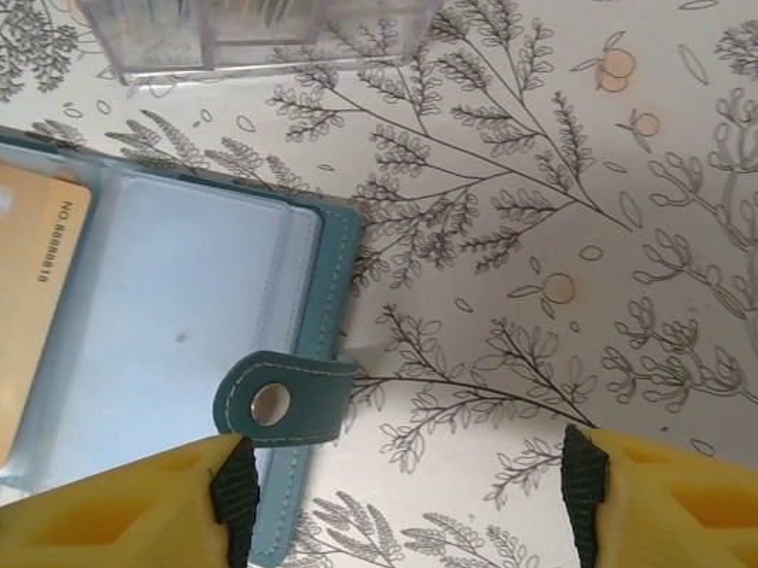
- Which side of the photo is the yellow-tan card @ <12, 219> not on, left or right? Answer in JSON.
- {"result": "right"}
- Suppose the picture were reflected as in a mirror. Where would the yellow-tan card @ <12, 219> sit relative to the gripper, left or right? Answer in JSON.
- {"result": "right"}
